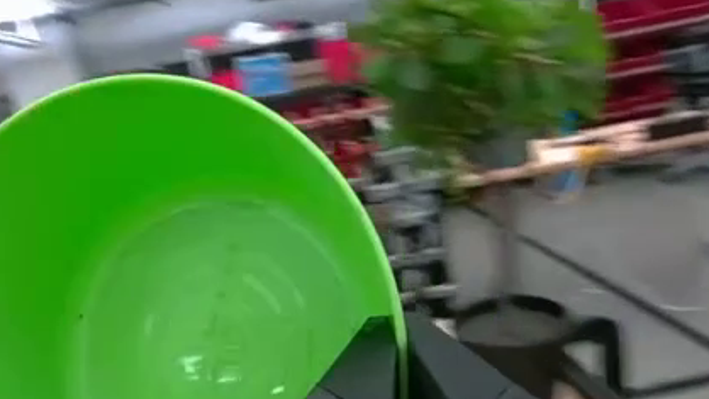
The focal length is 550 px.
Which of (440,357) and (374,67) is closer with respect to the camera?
(440,357)

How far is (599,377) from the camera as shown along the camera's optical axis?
0.580m

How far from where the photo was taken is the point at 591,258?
3243 millimetres

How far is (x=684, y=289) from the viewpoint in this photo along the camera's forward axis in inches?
103.59

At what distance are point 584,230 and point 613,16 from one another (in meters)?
1.497

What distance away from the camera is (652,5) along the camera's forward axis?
3.896 m

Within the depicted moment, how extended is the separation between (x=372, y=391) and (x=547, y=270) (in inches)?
130.51

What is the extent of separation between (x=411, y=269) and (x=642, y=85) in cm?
260.4

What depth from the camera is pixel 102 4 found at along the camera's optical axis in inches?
181.81

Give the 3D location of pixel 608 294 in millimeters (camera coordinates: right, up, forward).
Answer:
(1255, -473, 2701)

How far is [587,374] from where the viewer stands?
58.0 centimetres

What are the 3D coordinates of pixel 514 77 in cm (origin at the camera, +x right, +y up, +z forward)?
(12.5, 9.5, 43.9)

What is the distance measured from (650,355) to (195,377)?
238.9 centimetres

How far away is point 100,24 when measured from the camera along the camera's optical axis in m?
4.641

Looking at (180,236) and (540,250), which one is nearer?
(180,236)

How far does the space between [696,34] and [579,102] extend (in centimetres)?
421.9

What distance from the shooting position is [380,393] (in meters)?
0.070

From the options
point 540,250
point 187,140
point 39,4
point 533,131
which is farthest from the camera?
point 39,4

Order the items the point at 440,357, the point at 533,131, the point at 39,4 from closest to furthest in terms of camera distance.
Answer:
the point at 440,357 < the point at 533,131 < the point at 39,4

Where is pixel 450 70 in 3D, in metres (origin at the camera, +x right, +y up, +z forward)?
(0.076, 0.101, 0.443)

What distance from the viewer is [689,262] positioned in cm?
293.1

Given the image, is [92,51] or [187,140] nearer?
[187,140]

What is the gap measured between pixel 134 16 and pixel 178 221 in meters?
5.046
